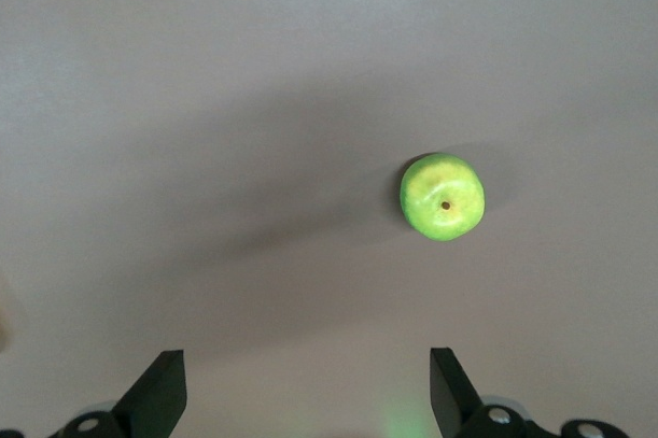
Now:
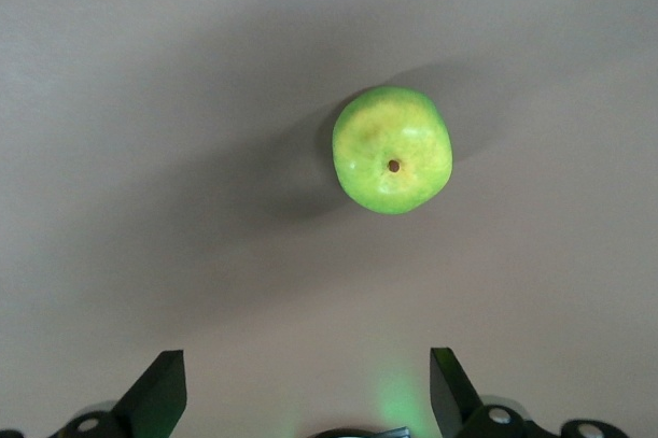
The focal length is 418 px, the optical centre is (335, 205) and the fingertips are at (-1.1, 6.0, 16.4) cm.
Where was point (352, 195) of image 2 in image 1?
[414, 222]
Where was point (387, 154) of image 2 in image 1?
[443, 197]
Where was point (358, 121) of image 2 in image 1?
[425, 172]
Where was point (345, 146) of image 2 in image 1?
[415, 188]
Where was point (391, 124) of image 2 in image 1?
[449, 176]
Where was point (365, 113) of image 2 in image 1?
[431, 168]
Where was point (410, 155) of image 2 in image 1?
[458, 199]
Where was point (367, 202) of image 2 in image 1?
[425, 229]
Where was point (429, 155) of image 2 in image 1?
[471, 200]
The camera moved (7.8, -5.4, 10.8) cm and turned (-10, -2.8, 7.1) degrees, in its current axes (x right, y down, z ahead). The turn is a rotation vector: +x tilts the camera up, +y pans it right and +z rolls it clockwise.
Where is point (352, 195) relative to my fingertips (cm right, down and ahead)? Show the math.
Same point in image 1: (414, 222)
Lens distortion: small
With the camera's turn undone = (414, 222) rotated by (10, 2.8, -7.1) degrees = (433, 137)
Shift in x = 433 − 352 = 81 px
Pixels from centre = 433 − 335 = 98 px
Depth = (focal length × move right − pixels from centre × move ahead) / shift = (418 × 7.8 − 98 × 10.8) / 81 = (3260.4 − 1058.4) / 81 = 2202 / 81 = 27.2 cm
Right of the camera = (x − centre x) × depth / focal length = (352 − 335) × 27.2 / 418 = 1.1 cm
Down from the camera = (y − centre y) × depth / focal length = (195 − 205) × 27.2 / 418 = -0.7 cm
Offset = (right, down, depth) − fingertips = (1.1, -0.7, 27.2) − (-1.1, 6.0, 16.4) = (2.2, -6.7, 10.8) cm
Would the fingertips close on that exact spot? no
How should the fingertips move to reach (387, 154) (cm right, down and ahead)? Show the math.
Same point in image 1: (443, 197)
Lens distortion: small
With the camera's turn undone = (443, 197) rotated by (10, 2.8, -7.1) degrees = (461, 107)
Shift in x = 461 − 387 = 74 px
Pixels from centre = 461 − 335 = 126 px
Depth = (focal length × move right − pixels from centre × move ahead) / shift = (418 × 7.8 − 126 × 10.8) / 74 = (3260.4 − 1360.8) / 74 = 1899.6 / 74 = 25.7 cm
Right of the camera = (x − centre x) × depth / focal length = (387 − 335) × 25.7 / 418 = 3.2 cm
Down from the camera = (y − centre y) × depth / focal length = (154 − 205) × 25.7 / 418 = -3.1 cm
Offset = (right, down, depth) − fingertips = (3.2, -3.1, 25.7) − (-1.1, 6.0, 16.4) = (4.3, -9.1, 9.3) cm
Would the fingertips close on that exact spot? no
